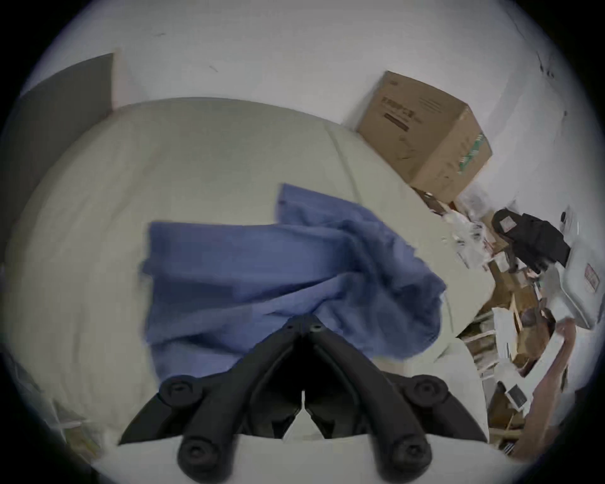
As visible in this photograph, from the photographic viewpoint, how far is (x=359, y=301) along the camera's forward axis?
0.238 metres

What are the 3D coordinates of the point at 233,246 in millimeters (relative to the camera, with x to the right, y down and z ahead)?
(-92, 5, 227)

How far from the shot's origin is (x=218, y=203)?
0.261 metres

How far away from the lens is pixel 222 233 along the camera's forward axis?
0.765 feet

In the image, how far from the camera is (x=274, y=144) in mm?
454

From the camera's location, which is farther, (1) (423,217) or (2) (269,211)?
(1) (423,217)

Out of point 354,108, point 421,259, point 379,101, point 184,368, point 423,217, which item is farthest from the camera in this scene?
point 354,108

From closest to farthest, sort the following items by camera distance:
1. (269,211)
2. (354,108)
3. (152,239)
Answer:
(152,239)
(269,211)
(354,108)

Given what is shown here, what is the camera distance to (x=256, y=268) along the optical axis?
0.221 m

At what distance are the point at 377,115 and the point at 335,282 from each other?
110.1cm

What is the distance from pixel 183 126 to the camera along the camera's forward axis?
38.3 centimetres

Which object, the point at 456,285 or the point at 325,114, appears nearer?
the point at 456,285

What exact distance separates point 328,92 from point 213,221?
1053mm

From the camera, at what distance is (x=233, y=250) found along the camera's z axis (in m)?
0.224

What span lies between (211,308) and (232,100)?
0.973 m

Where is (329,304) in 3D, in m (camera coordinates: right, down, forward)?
(0.034, 0.080, 0.223)

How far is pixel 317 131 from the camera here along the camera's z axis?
67.7cm

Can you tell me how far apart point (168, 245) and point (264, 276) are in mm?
136

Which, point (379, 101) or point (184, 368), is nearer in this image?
point (184, 368)

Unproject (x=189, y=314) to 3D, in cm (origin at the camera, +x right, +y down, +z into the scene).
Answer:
(-12.2, 7.7, 15.9)

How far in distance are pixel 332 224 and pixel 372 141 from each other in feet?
2.972

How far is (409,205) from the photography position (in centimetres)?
54.4

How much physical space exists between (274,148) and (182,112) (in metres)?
0.442
